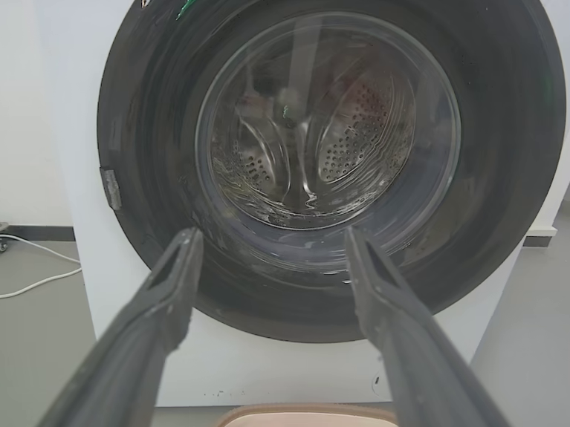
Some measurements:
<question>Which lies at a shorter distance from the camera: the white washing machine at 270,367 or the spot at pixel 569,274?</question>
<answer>the white washing machine at 270,367</answer>
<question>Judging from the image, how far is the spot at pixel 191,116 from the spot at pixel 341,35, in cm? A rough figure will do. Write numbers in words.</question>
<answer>eighteen centimetres</answer>
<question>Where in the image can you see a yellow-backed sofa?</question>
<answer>not in frame</answer>
